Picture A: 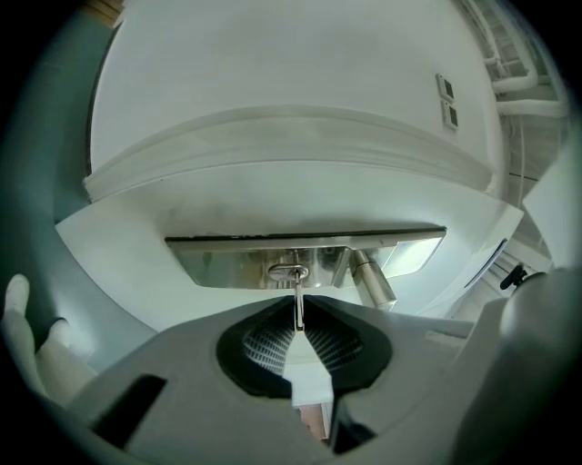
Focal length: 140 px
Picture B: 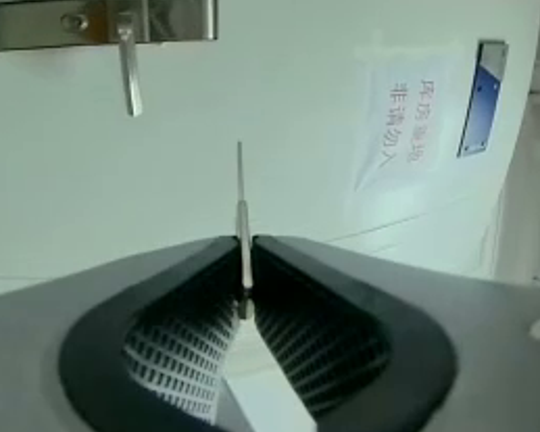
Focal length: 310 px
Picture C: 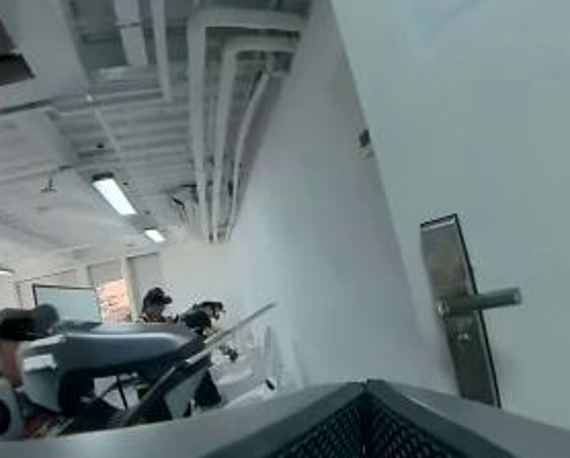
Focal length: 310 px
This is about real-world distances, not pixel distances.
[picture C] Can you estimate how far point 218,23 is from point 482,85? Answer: 1267 mm
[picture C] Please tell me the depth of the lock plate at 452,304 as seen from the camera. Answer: 422 mm
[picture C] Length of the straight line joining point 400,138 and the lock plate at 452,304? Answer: 291 mm
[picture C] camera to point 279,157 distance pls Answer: 2035 mm
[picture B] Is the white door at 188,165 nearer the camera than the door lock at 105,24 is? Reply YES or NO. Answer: NO
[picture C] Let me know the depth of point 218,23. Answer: 1249 mm
